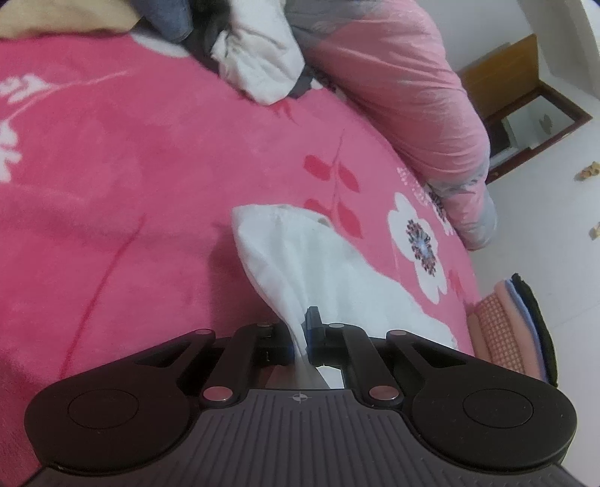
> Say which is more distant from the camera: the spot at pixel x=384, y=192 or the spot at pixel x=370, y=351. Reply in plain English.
The spot at pixel x=384, y=192 is the more distant one.
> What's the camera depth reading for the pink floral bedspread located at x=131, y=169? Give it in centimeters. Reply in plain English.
Roughly 13.8 cm from the viewpoint.
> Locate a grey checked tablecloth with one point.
No grey checked tablecloth in view, so I can't say.
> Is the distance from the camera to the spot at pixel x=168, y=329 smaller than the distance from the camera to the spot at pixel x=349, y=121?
yep
